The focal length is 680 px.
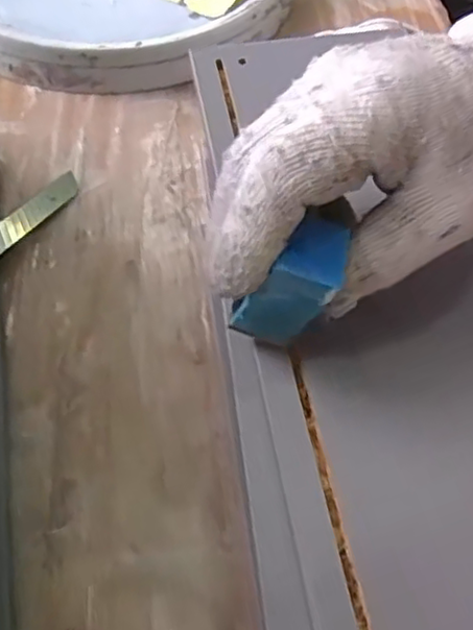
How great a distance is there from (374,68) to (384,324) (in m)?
0.109

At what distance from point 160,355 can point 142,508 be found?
0.079 meters

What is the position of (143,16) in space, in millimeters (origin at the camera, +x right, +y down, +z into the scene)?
(-72, -232, 500)

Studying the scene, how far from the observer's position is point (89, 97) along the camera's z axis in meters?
0.480

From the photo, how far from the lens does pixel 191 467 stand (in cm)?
35.2

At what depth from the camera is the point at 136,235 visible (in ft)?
1.377

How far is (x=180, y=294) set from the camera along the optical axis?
0.398 m

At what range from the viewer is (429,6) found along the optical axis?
1.800 ft

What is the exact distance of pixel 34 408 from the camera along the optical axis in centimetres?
36.3

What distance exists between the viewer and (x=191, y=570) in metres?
0.328

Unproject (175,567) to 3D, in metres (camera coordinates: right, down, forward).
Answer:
(-0.026, 0.109, 0.328)

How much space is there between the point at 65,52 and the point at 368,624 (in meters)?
0.394

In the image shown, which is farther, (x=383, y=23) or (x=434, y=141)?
(x=383, y=23)

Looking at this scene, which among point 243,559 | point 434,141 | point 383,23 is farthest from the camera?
point 383,23

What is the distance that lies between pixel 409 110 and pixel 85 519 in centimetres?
23.9

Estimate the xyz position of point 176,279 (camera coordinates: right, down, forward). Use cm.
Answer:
(-3.5, -2.3, 40.4)

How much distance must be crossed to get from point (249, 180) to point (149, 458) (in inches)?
7.38

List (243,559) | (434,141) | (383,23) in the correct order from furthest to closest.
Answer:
(383,23) → (243,559) → (434,141)

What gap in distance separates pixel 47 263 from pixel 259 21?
0.818 feet

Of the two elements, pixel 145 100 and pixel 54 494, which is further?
pixel 145 100

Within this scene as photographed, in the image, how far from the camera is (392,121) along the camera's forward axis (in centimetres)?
20.4

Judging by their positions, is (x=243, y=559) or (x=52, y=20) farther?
(x=52, y=20)

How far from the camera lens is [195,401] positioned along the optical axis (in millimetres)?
369
